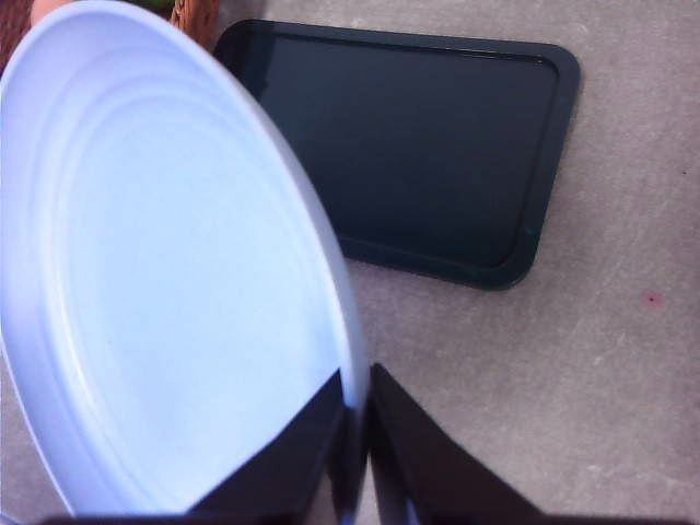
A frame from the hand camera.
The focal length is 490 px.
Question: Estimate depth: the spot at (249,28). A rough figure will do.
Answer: The spot at (249,28) sits about 0.39 meters away.

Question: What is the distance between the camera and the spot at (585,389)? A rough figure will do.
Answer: About 0.27 meters from the camera.

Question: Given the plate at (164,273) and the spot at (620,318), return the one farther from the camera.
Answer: Looks like the spot at (620,318).

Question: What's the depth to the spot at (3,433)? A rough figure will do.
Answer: I'd say 0.36 meters.

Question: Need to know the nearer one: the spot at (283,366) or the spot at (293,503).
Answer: the spot at (293,503)

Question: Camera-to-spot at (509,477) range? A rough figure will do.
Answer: 0.26 meters from the camera.

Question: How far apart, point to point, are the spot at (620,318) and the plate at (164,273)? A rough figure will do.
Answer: Close to 0.23 meters.

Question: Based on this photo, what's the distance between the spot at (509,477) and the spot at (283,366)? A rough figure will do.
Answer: approx 0.18 meters

